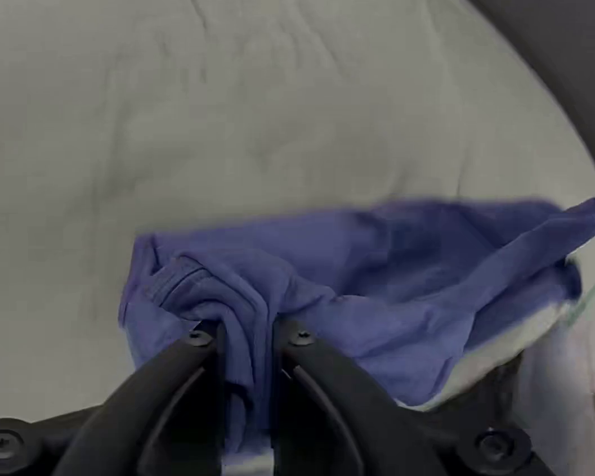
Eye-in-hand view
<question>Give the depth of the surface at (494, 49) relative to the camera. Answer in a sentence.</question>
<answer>From the lens, the surface at (494, 49) is about 72.0 centimeters away.</answer>
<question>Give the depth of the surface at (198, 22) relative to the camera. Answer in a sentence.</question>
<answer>From the lens, the surface at (198, 22) is about 36.8 centimeters away.</answer>
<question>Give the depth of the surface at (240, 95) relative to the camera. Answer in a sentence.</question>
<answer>From the lens, the surface at (240, 95) is about 33.7 centimeters away.</answer>
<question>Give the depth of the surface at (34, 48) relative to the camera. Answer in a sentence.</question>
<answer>From the lens, the surface at (34, 48) is about 26.3 centimeters away.</answer>
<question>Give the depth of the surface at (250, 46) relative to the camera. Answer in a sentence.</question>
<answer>From the lens, the surface at (250, 46) is about 37.8 centimeters away.</answer>
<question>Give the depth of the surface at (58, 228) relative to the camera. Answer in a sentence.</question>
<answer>From the lens, the surface at (58, 228) is about 21.8 centimeters away.</answer>
